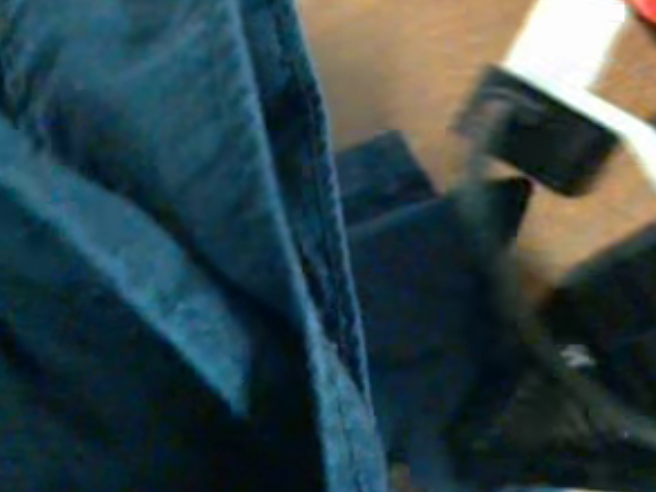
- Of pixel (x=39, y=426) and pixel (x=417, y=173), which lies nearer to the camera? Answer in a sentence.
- The nearer to the camera, of pixel (x=39, y=426) and pixel (x=417, y=173), is pixel (x=39, y=426).
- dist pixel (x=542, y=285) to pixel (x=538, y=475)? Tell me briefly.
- The distance of pixel (x=542, y=285) from pixel (x=538, y=475) is about 83 millimeters.
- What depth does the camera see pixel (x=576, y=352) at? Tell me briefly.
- From the lens, pixel (x=576, y=352) is about 191 millimeters away.
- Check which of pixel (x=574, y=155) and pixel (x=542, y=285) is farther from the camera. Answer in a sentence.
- Between pixel (x=542, y=285) and pixel (x=574, y=155), the one that lies farther from the camera is pixel (x=542, y=285).
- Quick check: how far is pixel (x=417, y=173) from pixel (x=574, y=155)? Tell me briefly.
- Pixel (x=417, y=173) and pixel (x=574, y=155) sit about 98 millimeters from each other.
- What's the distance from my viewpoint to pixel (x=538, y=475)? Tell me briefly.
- The picture puts pixel (x=538, y=475) at a depth of 217 millimeters.
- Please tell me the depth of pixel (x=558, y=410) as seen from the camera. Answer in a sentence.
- In this image, the depth of pixel (x=558, y=410) is roughly 215 millimeters.
